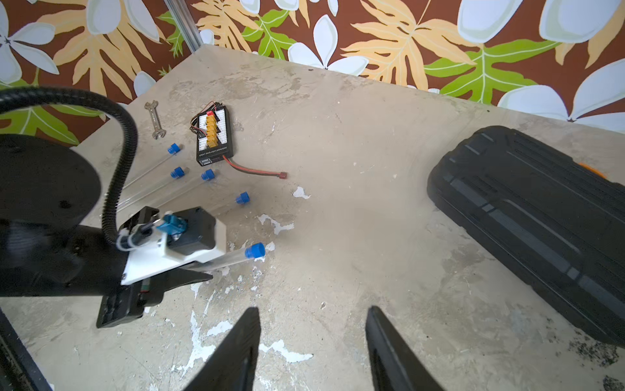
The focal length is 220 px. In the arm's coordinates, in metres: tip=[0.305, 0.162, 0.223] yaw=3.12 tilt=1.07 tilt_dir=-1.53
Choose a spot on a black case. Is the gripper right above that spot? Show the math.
Black case: pixel (537, 208)
Spot straight below the gripper: (333, 343)
Offset right in the picture ~ 0.240 m
Offset up in the picture ~ 0.117 m
Picture right, in the arm's axes = (cos(yaw), sin(yaw)) = (cos(3.12), sin(3.12)) = (-1.000, 0.022)
Picture up, in the arm's axes = (-sin(yaw), cos(yaw)) = (-0.022, -1.000)
Move = offset right * picture right + offset up * picture up = 0.240 * (-1.000, 0.022) + 0.117 * (-0.022, -1.000) = (-0.243, -0.112) m
Goal = tip + move = (0.305, 0.162) + (-0.243, -0.112) = (0.062, 0.050) m
Distance to move = sqrt((-0.243)**2 + (-0.112)**2) = 0.268 m
Lined up (within 0.02 m)? 0.268 >= 0.02, so no
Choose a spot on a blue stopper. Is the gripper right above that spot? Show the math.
Blue stopper: pixel (255, 251)
Spot straight below the gripper: (333, 343)
Offset right in the picture ~ -0.084 m
Offset up in the picture ~ 0.081 m
Picture right, in the arm's axes = (cos(yaw), sin(yaw)) = (cos(3.12), sin(3.12)) = (-1.000, 0.022)
Picture up, in the arm's axes = (-sin(yaw), cos(yaw)) = (-0.022, -1.000)
Move = offset right * picture right + offset up * picture up = -0.084 * (-1.000, 0.022) + 0.081 * (-0.022, -1.000) = (0.082, -0.083) m
Goal = tip + move = (0.305, 0.162) + (0.082, -0.083) = (0.387, 0.079) m
Distance to move = sqrt(0.082**2 + (-0.083)**2) = 0.117 m
Lined up (within 0.02 m)? 0.117 >= 0.02, so no
